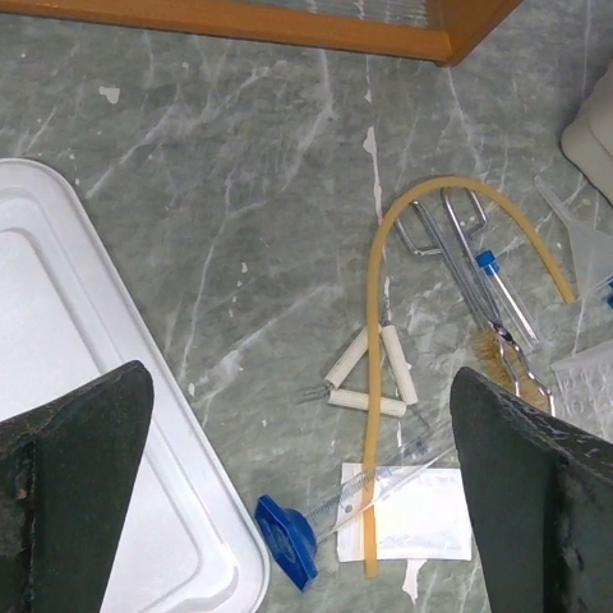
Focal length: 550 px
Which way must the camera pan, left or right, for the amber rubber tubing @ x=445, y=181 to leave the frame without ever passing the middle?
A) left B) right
A
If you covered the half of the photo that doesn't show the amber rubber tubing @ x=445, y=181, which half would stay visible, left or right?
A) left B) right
B
